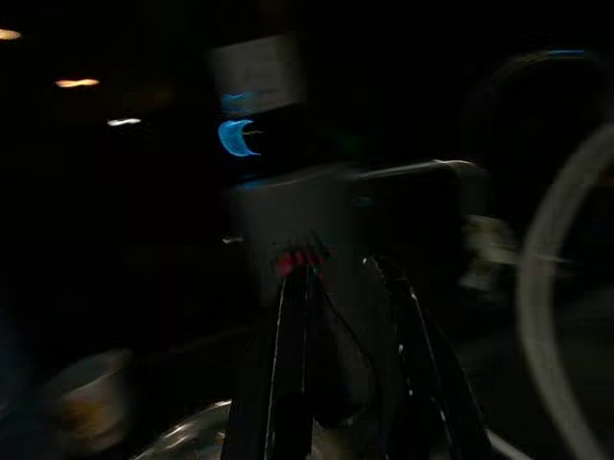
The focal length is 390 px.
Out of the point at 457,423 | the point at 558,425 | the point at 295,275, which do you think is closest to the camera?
the point at 457,423

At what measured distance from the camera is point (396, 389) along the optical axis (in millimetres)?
67

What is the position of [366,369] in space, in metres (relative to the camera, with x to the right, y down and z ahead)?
(0.013, 0.033, 0.091)

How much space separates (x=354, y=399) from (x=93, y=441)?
1.483ft

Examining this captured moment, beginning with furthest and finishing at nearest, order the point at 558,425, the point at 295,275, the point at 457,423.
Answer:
1. the point at 558,425
2. the point at 295,275
3. the point at 457,423

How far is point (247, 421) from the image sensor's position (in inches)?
2.49

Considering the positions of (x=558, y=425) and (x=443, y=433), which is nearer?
(x=443, y=433)

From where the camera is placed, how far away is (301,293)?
8.6 centimetres

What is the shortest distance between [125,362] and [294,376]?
1.498ft

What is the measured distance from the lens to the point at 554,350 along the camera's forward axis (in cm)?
36.0

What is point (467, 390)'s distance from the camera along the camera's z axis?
6.8cm

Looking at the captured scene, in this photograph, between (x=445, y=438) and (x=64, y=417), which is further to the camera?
(x=64, y=417)

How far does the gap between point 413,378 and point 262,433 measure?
0.026 metres

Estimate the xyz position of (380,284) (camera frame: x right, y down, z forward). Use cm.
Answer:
(1.5, 1.2, 8.3)

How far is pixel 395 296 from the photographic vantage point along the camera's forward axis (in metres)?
0.081

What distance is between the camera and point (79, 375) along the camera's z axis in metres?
0.428

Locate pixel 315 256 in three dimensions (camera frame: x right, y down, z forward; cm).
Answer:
(0.5, 2.5, 35.3)

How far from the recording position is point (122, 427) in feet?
1.405

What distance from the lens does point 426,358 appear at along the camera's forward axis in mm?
70

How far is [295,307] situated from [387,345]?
2.1 centimetres

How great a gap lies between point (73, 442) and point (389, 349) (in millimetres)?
463
